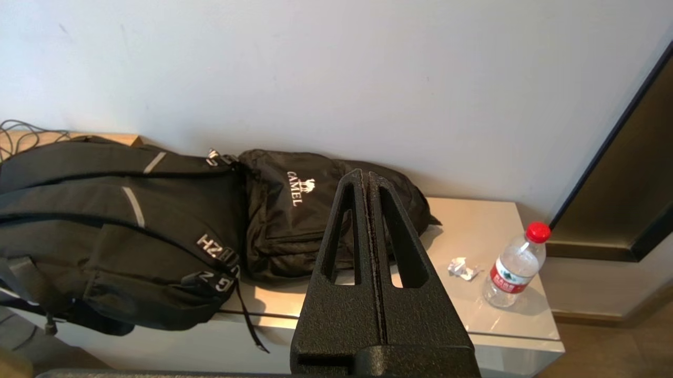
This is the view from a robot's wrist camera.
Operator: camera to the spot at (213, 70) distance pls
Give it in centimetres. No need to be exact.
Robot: about 67 cm
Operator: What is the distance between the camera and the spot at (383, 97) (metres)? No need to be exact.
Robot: about 0.68 m
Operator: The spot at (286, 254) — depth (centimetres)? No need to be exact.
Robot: about 66 cm
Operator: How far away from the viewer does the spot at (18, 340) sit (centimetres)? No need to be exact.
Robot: about 118 cm
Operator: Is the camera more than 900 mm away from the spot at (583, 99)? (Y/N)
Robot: N
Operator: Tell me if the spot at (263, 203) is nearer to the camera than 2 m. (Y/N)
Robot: Y
